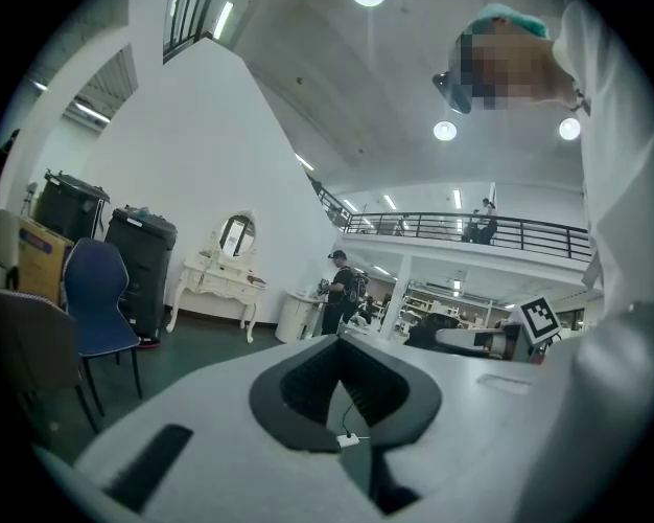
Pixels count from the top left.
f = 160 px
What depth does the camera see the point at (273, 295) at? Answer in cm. I'd say 247.3 cm.
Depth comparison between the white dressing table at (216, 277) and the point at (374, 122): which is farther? That would be the point at (374, 122).
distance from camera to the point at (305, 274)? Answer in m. 2.898 m, roughly.
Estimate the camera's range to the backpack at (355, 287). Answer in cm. Looks like 228.2 cm.
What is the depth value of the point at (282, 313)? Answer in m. Looks like 2.308 m.
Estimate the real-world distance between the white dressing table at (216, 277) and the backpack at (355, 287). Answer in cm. Just about 180.1 cm.
